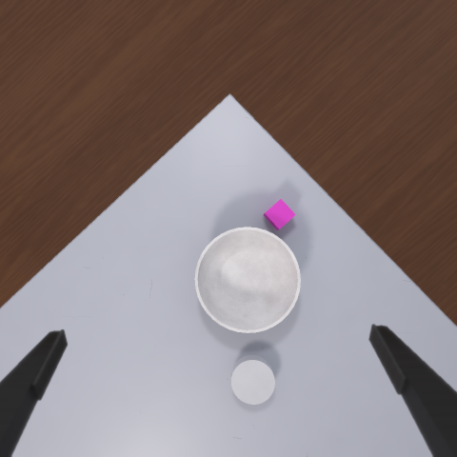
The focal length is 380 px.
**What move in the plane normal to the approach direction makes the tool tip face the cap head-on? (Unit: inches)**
Jog 1.7 inches right and 10.3 inches down.

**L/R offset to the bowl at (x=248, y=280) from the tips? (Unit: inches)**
Around 1.5 inches right.

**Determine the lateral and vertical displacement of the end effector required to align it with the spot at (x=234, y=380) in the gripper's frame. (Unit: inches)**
Slide 0.9 inches right and 10.3 inches down.

